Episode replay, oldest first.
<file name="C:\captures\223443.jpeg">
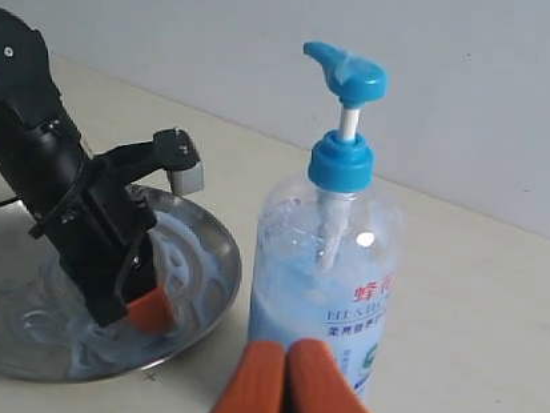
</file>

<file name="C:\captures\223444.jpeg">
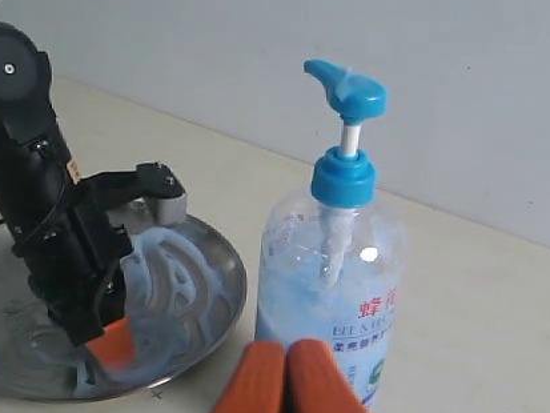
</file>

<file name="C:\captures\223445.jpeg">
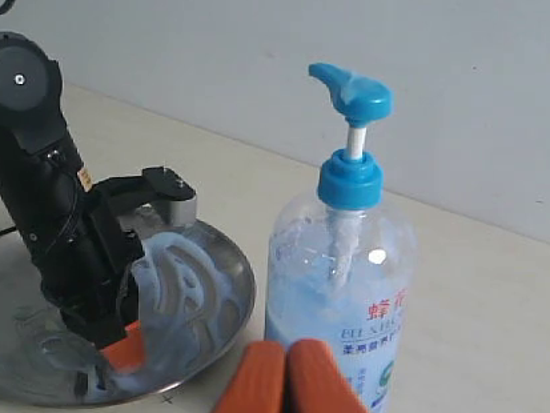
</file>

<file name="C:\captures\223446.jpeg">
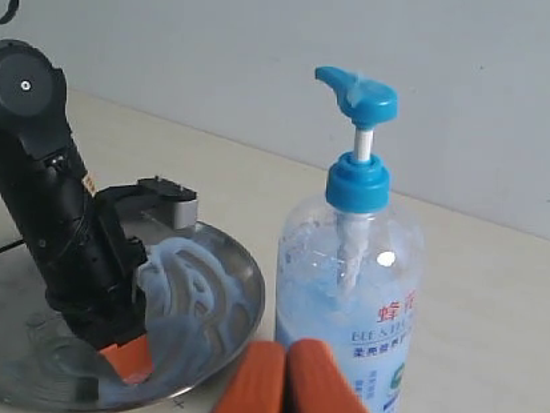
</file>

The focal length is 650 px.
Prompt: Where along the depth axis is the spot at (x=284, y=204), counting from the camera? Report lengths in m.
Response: From the lens, the spot at (x=284, y=204) is about 0.748 meters away.

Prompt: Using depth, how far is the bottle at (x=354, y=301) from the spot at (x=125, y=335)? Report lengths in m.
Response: Taking depth into account, the bottle at (x=354, y=301) and the spot at (x=125, y=335) are 0.186 meters apart.

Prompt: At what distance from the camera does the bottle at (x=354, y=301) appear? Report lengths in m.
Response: From the viewpoint of this photo, the bottle at (x=354, y=301) is 0.371 meters away.

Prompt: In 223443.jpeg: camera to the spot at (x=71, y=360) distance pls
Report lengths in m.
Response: Seen from the camera, the spot at (x=71, y=360) lies at a depth of 0.496 meters.

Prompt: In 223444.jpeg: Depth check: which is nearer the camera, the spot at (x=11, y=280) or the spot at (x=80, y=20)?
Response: The nearer to the camera, of the spot at (x=11, y=280) and the spot at (x=80, y=20), is the spot at (x=11, y=280).

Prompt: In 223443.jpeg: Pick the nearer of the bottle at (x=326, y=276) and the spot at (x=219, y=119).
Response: Of the bottle at (x=326, y=276) and the spot at (x=219, y=119), the shallower in depth is the bottle at (x=326, y=276).

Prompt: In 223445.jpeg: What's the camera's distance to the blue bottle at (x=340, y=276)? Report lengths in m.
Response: The z-distance from the camera to the blue bottle at (x=340, y=276) is 0.372 meters.

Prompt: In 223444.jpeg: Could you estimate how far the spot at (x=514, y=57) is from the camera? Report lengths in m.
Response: The z-distance from the camera to the spot at (x=514, y=57) is 0.626 meters.

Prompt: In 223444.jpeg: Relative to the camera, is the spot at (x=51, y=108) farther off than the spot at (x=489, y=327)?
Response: no

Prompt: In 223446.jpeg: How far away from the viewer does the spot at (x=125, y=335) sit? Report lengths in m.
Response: Seen from the camera, the spot at (x=125, y=335) lies at a depth of 0.471 meters.

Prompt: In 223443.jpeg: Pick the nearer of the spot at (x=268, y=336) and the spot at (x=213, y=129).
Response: Looking at the spot at (x=268, y=336) and the spot at (x=213, y=129), what sits nearer the lens is the spot at (x=268, y=336).

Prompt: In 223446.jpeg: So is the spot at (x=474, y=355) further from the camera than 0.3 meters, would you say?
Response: yes

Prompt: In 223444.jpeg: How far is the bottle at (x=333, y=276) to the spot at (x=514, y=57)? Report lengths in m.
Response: The Euclidean distance from the bottle at (x=333, y=276) to the spot at (x=514, y=57) measures 0.368 meters.

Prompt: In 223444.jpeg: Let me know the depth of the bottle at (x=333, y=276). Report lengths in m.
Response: The camera is separated from the bottle at (x=333, y=276) by 0.371 meters.

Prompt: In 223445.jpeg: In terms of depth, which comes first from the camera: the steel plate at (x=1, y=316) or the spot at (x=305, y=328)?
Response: The steel plate at (x=1, y=316) and the spot at (x=305, y=328) differ in depth, and the closer of them is the spot at (x=305, y=328).

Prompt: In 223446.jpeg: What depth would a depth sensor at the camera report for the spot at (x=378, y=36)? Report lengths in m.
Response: The spot at (x=378, y=36) is at a depth of 0.697 meters.

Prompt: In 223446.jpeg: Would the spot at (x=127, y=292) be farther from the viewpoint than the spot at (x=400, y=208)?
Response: no

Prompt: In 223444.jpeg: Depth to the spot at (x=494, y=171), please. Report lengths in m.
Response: Looking through the camera, the spot at (x=494, y=171) is about 0.691 meters away.

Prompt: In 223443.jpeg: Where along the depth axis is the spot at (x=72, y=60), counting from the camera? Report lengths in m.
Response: Along the camera's viewing axis, the spot at (x=72, y=60) is 0.959 meters out.

